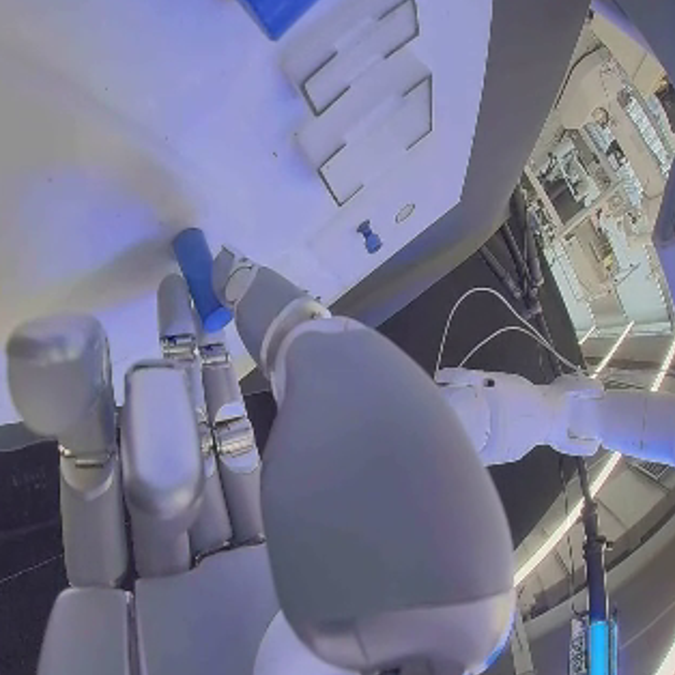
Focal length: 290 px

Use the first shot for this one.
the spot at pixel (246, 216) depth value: 15.4 cm
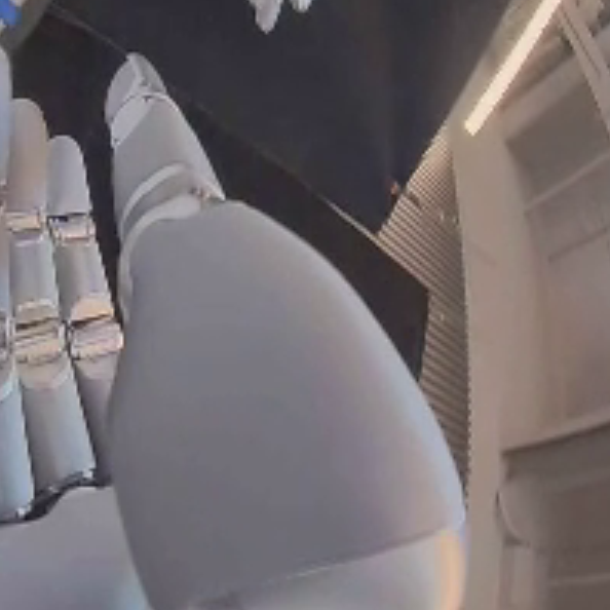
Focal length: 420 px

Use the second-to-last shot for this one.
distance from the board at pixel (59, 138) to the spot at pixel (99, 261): 5.9 cm
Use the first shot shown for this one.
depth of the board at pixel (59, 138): 5.8 cm
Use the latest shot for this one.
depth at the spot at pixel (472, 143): 241.2 cm
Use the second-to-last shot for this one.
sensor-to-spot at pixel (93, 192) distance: 8.1 cm
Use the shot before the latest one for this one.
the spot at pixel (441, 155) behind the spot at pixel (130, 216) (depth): 11.9 cm
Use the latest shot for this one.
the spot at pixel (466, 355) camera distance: 190.7 cm
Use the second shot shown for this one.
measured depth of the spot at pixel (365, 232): 146.3 cm
